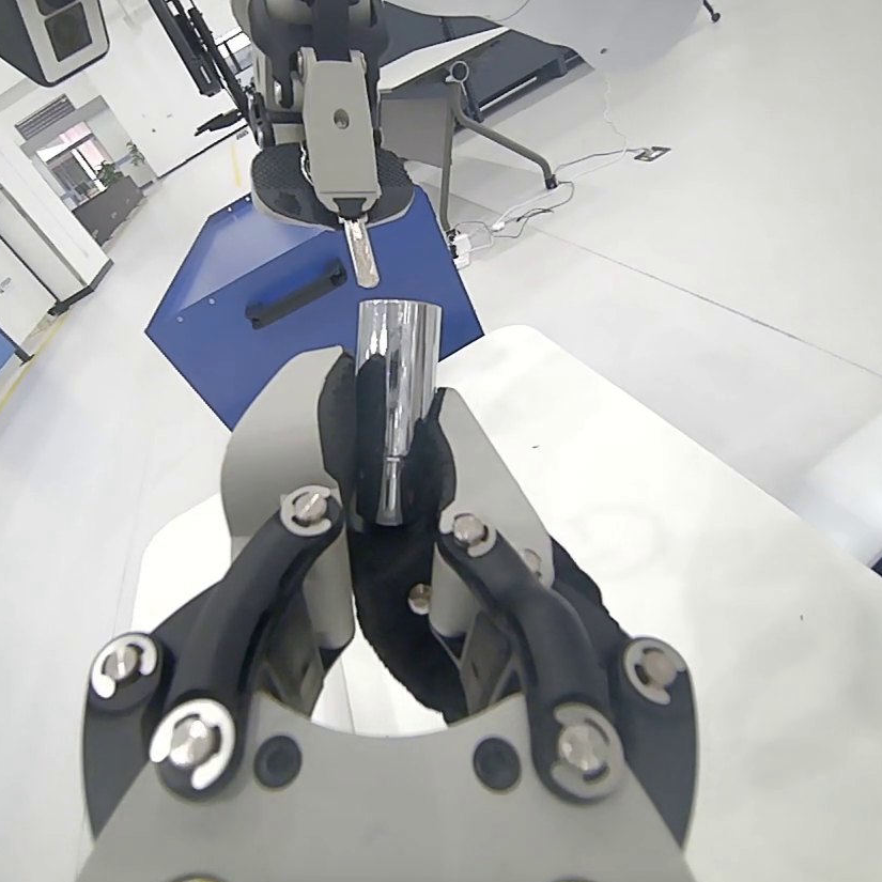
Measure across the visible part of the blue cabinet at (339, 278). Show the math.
Actual span ~ 41.2 cm
Edges: (152, 340), (445, 244)
Span in the image = sqrt((445 - 152)**2 + (340 - 244)**2) = 308 px
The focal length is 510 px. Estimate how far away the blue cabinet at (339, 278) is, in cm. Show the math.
Distance = focal length * actual span / span in the image = 510 * 41.2 / 308 = 68.2 cm
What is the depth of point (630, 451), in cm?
45.9
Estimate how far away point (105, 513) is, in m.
2.061
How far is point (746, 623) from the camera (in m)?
0.318
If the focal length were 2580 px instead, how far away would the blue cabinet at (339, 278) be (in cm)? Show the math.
Distance = focal length * actual span / span in the image = 2580 * 41.2 / 308 = 345.1 cm
